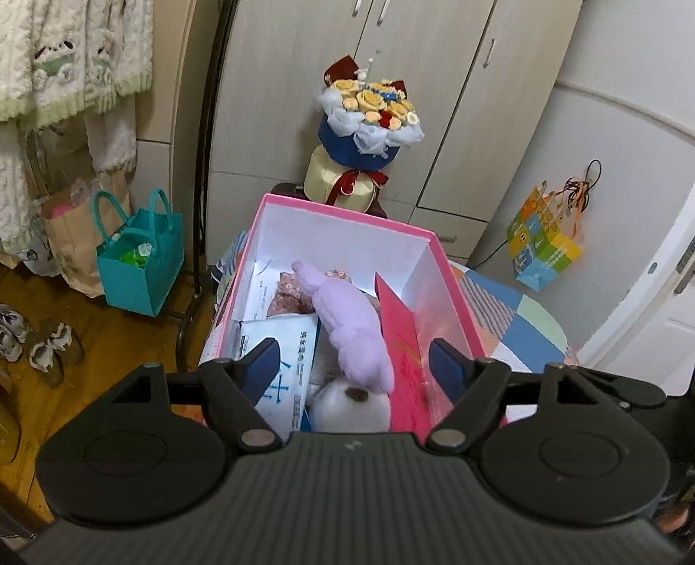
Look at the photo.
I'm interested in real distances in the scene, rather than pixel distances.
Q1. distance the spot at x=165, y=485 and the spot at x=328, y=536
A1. Around 1.2 inches.

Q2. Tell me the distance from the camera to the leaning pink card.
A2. 13.3 inches from the camera.

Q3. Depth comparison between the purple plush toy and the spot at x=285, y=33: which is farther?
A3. It would be the spot at x=285, y=33.

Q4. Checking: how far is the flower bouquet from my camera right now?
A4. It's about 25.1 inches away.

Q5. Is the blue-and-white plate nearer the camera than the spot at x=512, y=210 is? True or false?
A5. The camera can't see the blue-and-white plate from here.

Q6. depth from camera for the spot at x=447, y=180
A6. 41.9 inches or so.

